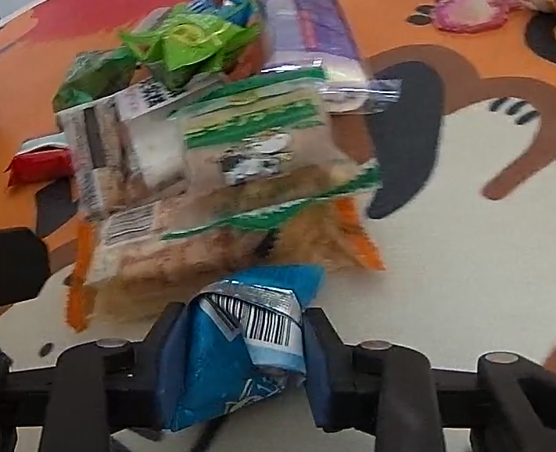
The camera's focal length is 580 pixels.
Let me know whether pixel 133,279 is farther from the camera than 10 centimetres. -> Yes
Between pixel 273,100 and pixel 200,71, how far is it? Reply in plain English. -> 4.7 centimetres or so.
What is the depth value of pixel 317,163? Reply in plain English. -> 17.3 centimetres.
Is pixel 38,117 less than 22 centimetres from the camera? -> No
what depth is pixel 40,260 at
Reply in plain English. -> Close to 13.6 centimetres.
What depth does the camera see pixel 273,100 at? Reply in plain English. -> I'd say 19.7 centimetres.
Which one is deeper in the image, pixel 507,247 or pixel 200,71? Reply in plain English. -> Pixel 200,71 is the more distant one.
